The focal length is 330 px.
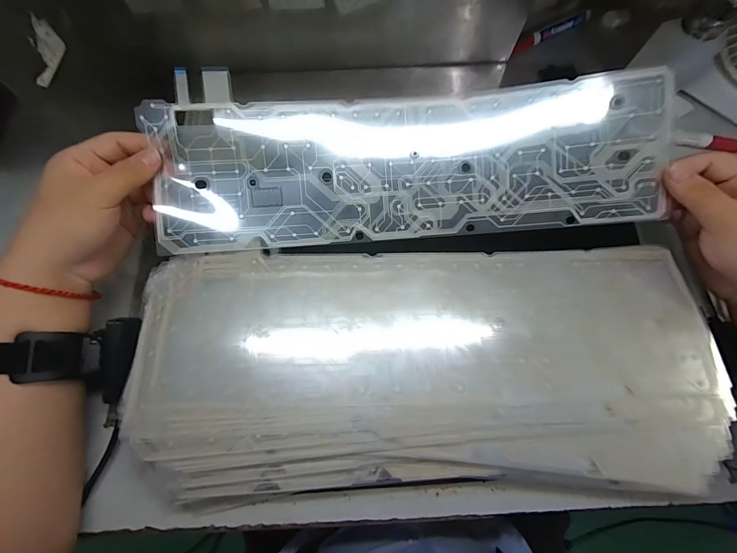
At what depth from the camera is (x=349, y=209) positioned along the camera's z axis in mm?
297

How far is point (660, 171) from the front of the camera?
271mm

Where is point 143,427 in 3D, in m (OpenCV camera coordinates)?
(-0.162, 0.109, 0.238)

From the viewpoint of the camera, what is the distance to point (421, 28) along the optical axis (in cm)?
40.2

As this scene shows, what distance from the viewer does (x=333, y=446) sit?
0.789 feet

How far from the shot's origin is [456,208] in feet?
0.990

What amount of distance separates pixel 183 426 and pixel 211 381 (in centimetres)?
3.5

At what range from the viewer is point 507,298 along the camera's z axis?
27.3cm

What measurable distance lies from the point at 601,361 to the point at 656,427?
60 mm

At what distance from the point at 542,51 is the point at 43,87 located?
564mm

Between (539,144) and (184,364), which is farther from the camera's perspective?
(539,144)

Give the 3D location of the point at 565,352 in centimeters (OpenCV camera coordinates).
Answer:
(15.3, 6.0, 25.7)

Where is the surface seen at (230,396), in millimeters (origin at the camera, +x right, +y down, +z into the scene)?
(-103, 89, 246)

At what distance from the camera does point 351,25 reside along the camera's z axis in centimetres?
39.2

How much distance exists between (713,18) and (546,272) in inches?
13.61

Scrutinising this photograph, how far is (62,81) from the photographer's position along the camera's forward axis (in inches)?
11.88

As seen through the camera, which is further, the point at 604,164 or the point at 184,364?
the point at 604,164

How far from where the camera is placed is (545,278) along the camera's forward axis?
11.01 inches

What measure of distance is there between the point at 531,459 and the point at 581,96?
11.53 inches

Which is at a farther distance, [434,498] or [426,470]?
[434,498]

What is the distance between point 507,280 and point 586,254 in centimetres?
7.7
